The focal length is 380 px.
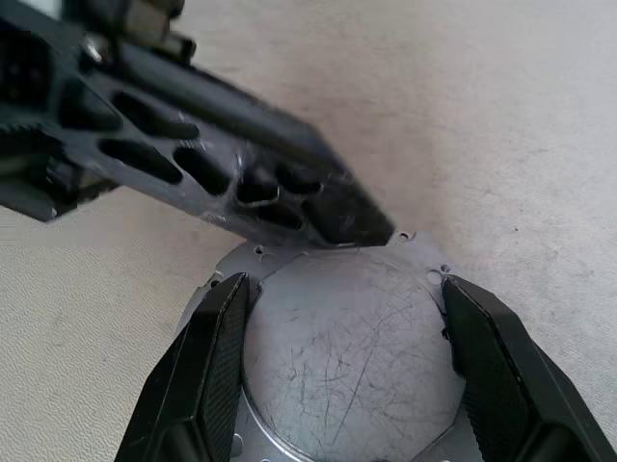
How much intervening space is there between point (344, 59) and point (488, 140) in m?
0.09

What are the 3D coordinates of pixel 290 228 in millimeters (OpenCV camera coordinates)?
(-3, 0, 94)

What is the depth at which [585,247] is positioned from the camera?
0.461ft

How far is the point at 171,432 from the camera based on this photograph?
0.06m

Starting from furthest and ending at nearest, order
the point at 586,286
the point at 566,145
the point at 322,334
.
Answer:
the point at 566,145 → the point at 586,286 → the point at 322,334

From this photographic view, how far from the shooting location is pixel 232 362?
8.3cm

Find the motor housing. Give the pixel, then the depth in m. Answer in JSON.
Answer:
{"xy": [352, 357], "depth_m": 0.090}

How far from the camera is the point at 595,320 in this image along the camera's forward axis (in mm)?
123

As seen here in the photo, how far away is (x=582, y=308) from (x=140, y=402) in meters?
0.14

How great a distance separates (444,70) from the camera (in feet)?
0.69

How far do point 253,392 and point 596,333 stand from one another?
0.359 feet

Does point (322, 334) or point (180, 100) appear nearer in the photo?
point (180, 100)

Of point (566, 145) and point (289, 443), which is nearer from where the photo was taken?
point (289, 443)

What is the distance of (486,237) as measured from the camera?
0.14 metres

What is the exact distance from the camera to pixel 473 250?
140mm

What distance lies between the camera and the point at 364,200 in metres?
0.08

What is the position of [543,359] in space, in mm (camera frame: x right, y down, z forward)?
(43, 24, 69)

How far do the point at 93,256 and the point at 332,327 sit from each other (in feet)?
0.33
